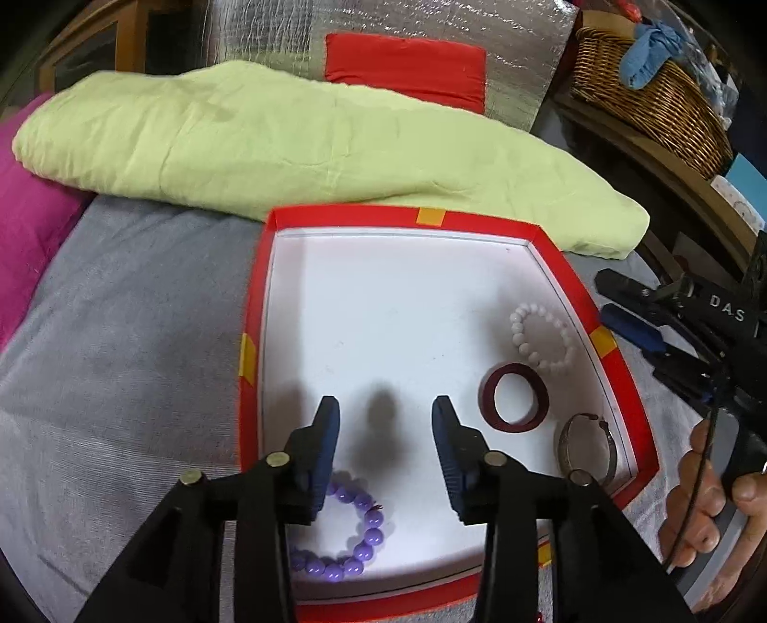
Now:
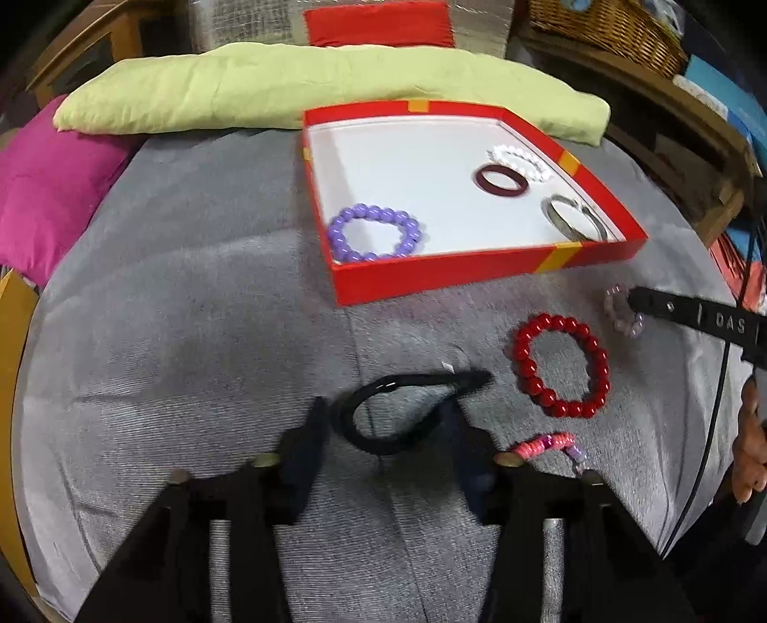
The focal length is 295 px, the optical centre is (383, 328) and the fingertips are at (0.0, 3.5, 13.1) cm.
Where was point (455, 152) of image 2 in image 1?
[464, 303]
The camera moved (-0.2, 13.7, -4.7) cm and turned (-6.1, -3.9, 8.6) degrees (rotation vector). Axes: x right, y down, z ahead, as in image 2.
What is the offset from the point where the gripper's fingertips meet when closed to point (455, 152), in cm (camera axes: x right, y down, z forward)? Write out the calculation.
Match in image 1: (464, 303)
Lens distortion: too large to triangulate
Depth by eye ≈ 24.1 cm
Right of the camera ≈ 6.9 cm
Down from the camera ≈ -16.9 cm
Offset = (right, down, depth) − fingertips = (6.9, -16.9, 24.1) − (0.0, 3.5, 13.1) = (6.9, -20.4, 11.0) cm
If I closed now, would that point be between the fingertips? no
